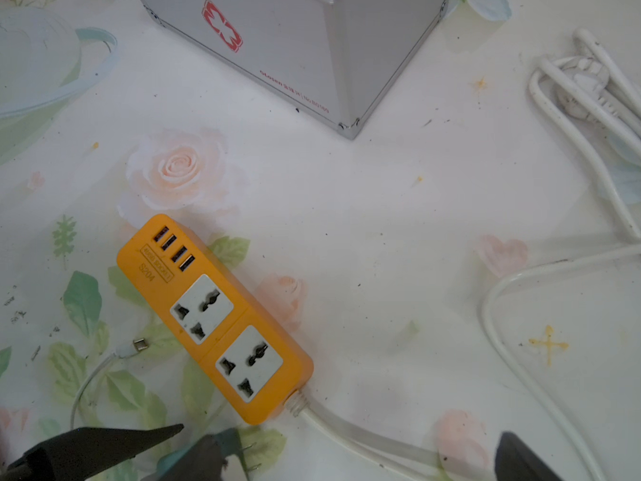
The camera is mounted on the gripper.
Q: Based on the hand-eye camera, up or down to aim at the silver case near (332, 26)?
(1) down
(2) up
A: 2
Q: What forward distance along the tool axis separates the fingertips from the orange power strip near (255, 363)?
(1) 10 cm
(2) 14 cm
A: 1
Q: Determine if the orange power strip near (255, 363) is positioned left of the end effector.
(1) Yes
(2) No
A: 1
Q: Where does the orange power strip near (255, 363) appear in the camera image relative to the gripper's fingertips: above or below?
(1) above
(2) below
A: 1
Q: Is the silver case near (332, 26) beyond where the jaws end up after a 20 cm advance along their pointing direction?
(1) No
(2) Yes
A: 1
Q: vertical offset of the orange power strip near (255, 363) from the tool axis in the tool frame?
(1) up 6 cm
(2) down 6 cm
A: 2
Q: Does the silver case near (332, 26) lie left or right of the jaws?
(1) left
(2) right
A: 1
